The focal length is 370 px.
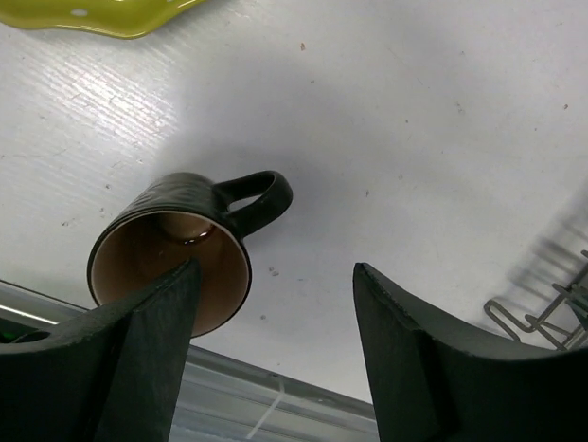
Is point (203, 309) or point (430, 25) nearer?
point (203, 309)

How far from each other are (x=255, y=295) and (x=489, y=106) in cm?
20.0

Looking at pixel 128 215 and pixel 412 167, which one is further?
pixel 412 167

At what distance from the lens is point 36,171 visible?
20.5 cm

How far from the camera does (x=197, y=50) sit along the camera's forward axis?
0.194 metres

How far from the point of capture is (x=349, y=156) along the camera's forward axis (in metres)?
0.233

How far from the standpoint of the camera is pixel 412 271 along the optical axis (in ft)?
0.924

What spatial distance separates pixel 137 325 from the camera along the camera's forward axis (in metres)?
0.090

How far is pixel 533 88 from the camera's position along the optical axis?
0.770 feet

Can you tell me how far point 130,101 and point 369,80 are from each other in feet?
0.441

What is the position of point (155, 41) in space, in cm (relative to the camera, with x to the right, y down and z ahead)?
(-7.1, -9.2, 18.9)

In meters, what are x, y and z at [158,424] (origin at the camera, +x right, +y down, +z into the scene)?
(-0.039, 0.058, 0.104)

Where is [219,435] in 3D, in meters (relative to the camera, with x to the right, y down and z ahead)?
(-0.066, 0.188, 0.320)

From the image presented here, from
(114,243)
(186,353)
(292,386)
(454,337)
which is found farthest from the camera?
(292,386)

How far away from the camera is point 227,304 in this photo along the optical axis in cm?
17.7

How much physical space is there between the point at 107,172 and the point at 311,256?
0.458ft

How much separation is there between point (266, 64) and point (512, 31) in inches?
5.76

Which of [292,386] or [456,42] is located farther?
[292,386]

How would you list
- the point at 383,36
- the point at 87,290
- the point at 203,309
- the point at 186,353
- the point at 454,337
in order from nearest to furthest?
the point at 454,337 < the point at 186,353 < the point at 203,309 < the point at 383,36 < the point at 87,290

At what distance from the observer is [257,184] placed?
0.183 m

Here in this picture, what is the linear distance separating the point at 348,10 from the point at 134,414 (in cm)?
20.5

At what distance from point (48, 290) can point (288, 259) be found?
0.159 m

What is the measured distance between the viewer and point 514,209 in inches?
10.74
